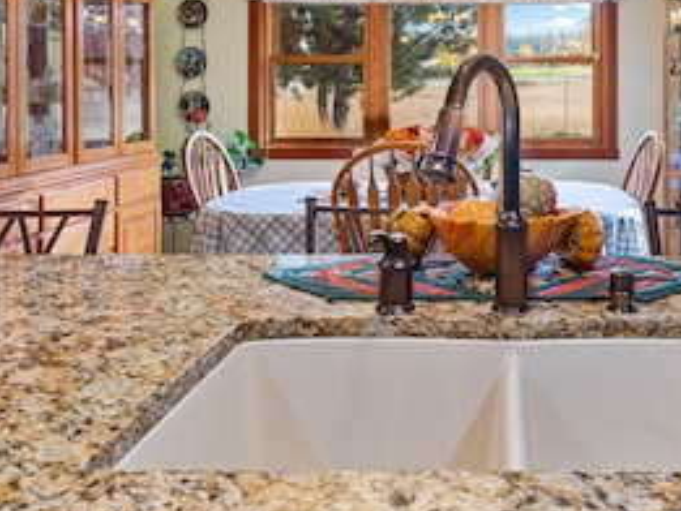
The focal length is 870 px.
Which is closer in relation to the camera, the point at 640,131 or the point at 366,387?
the point at 366,387

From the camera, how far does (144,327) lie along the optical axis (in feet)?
3.85

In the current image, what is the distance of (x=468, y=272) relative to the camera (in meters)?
1.34

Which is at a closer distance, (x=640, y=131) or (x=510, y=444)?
(x=510, y=444)

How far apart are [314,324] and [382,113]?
4284mm

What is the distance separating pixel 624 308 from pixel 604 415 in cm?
14

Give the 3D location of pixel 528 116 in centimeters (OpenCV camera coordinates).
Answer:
(116, -86, 518)

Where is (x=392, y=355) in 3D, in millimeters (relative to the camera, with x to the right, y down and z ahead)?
(72, 126, 1140)

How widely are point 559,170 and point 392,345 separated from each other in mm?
4271

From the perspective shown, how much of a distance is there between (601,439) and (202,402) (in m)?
0.49

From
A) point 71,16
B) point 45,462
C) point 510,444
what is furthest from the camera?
point 71,16

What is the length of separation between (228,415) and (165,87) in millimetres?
4686

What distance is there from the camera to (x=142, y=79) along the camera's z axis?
15.8 feet

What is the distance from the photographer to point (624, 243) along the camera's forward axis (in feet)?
10.0

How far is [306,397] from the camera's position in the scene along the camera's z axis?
1.17m

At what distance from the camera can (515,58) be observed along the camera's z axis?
5.16 m

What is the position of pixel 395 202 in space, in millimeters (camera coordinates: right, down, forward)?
(187, -179, 2867)

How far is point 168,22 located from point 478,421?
15.7 feet

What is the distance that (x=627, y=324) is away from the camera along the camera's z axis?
1.09 metres

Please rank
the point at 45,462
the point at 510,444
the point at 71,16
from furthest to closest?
the point at 71,16, the point at 510,444, the point at 45,462

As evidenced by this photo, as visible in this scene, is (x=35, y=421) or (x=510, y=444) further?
(x=510, y=444)

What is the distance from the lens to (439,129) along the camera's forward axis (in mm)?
1113

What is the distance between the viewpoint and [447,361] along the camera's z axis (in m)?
1.12
